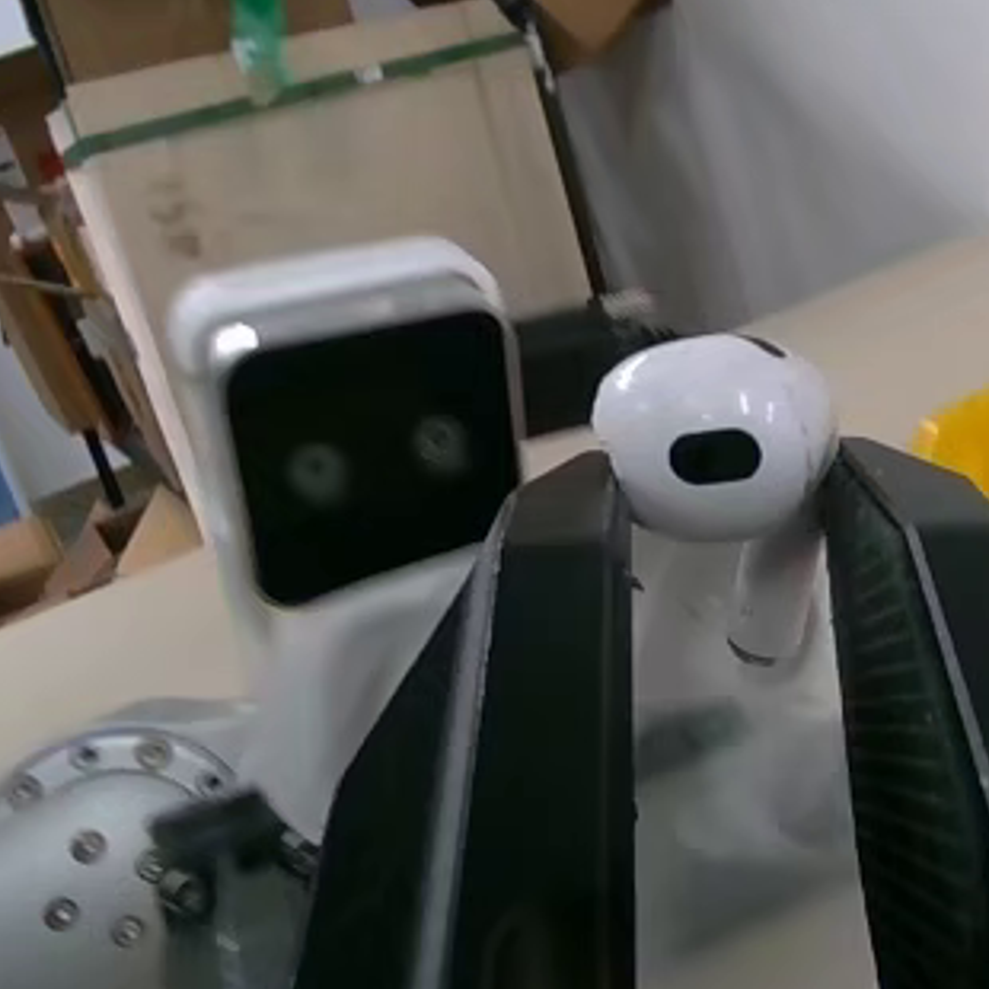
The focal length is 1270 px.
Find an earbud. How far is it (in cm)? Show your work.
Position in the image: (709, 441)
Opposite edges: (658, 532), (835, 450)
Size in the image = sqrt((835 - 658)^2 + (532 - 450)^2) = 195 px
Real size ≈ 1.5 cm
Depth = focal length * real size / size in the image = 1270 * 1.5 / 195 = 9.8 cm
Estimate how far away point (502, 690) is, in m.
0.067
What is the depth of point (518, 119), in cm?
103.5
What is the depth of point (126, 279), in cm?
92.1
